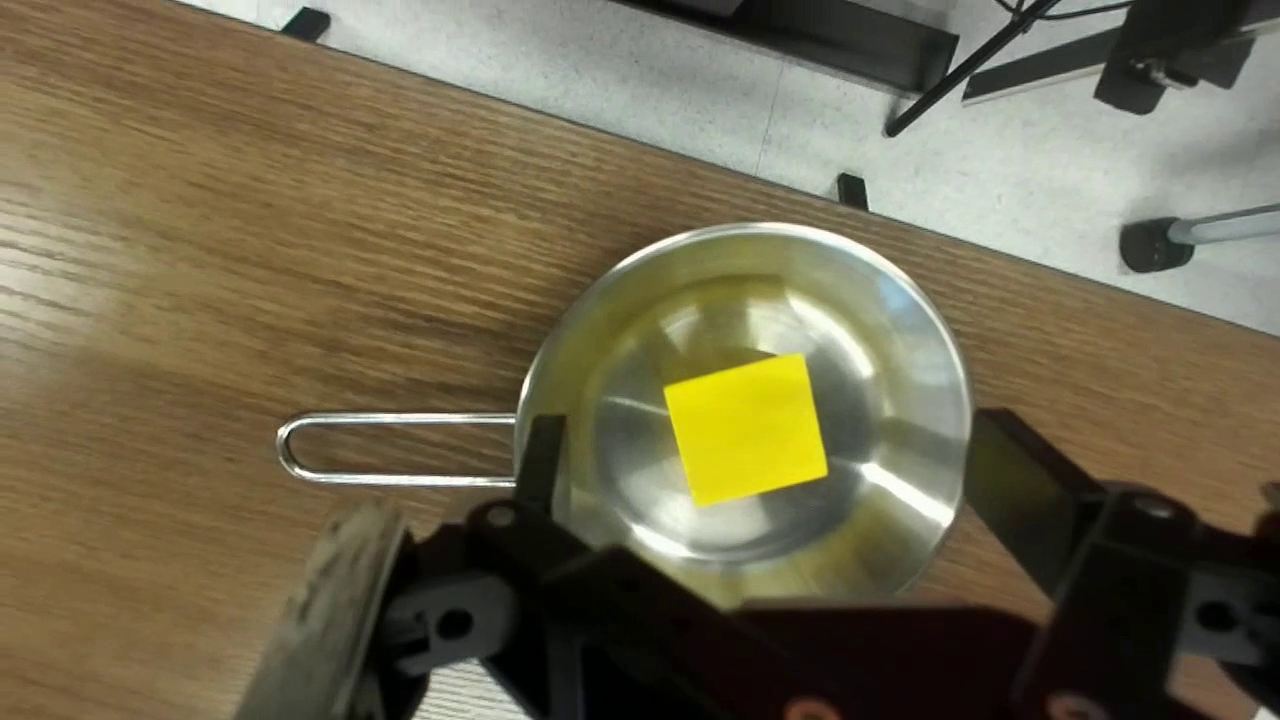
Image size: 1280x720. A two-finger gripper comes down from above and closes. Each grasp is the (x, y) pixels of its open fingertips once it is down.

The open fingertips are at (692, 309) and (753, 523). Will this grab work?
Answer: Yes

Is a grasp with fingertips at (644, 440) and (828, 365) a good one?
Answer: Yes

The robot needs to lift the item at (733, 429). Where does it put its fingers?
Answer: [[636, 440], [833, 393]]

